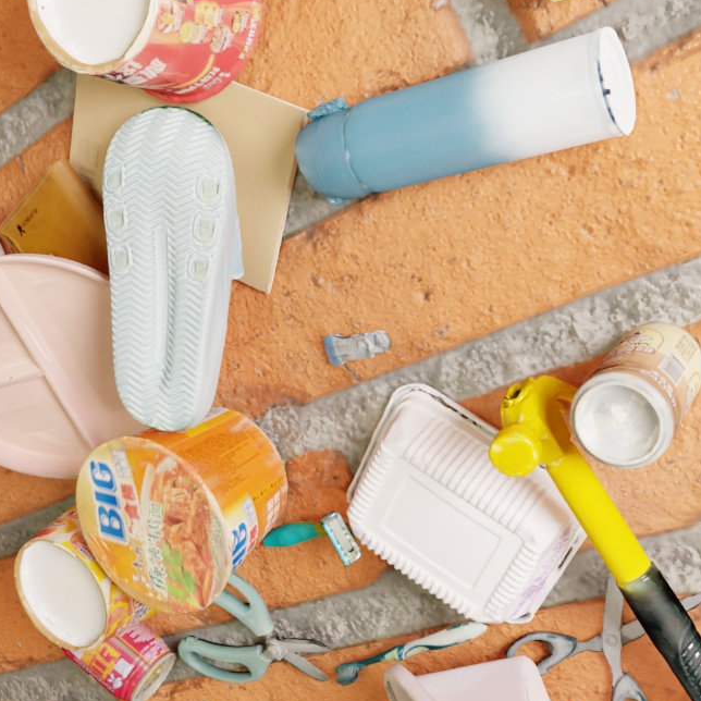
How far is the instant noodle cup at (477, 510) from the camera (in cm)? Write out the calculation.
Edge pixels: (367, 448), (559, 578)
True size across the view ≈ 17.0 cm
Size in the image = √((559 − 367)² + (578 − 448)²) = 232 px
Focal length ≈ 1000 px
Distance from the camera = focal length × true size ÷ size in the image = 1000 × 17.0 ÷ 232 = 73.3 cm
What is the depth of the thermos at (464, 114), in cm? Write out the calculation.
Edge pixels: (297, 161), (631, 77)
True size across the view ≈ 22.0 cm
Size in the image = √((631 − 297)² + (161 − 77)²) = 344 px
Distance from the camera = focal length × true size ÷ size in the image = 1000 × 22.0 ÷ 344 = 64.0 cm
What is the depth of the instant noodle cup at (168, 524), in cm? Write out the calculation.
Edge pixels: (76, 497), (287, 497)
True size across the view ≈ 17.2 cm
Size in the image = 287 − 76 = 211 px
Distance from the camera = focal length × true size ÷ size in the image = 1000 × 17.2 ÷ 211 = 81.5 cm
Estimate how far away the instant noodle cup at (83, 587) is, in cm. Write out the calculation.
Edge pixels: (33, 537), (109, 638)
True size across the view ≈ 11.3 cm
Size in the image = √((109 − 33)² + (638 − 537)²) = 126 px
Distance from the camera = focal length × true size ÷ size in the image = 1000 × 11.3 ÷ 126 = 89.7 cm
